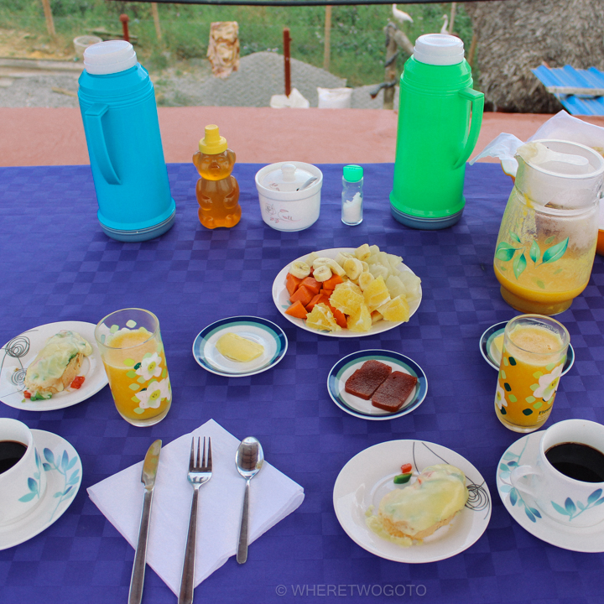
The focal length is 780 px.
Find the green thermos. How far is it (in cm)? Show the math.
Pixel: (434, 133)
Edge pixels: (426, 227), (444, 33)
Size in the image = sqrt((444 - 426)^2 + (227 - 33)^2) = 195 px
True size: about 26.5 cm
Distance from the camera = focal length * true size / size in the image = 780 * 26.5 / 195 = 106.0 cm
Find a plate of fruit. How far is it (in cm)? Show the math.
Pixel: (347, 291)
Edge pixels: (273, 293), (419, 291)
Size in the image = sqrt((419 - 273)^2 + (293 - 291)^2) = 146 px
True size: about 18.0 cm
Distance from the camera = focal length * true size / size in the image = 780 * 18.0 / 146 = 96.2 cm
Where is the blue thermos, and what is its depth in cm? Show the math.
Pixel: (125, 143)
Edge pixels: (105, 42), (141, 239)
Size in the image = sqrt((141 - 105)^2 + (239 - 42)^2) = 200 px
True size: about 26.4 cm
Distance from the camera = focal length * true size / size in the image = 780 * 26.4 / 200 = 103.0 cm
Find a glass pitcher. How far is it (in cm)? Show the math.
Pixel: (554, 226)
Edge pixels: (529, 310), (576, 144)
Size in the image = sqrt((576 - 529)^2 + (310 - 144)^2) = 173 px
True size: about 20.2 cm
Distance from the camera = focal length * true size / size in the image = 780 * 20.2 / 173 = 91.1 cm
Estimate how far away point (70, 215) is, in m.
1.164
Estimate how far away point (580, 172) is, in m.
0.888
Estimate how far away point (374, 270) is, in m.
0.981
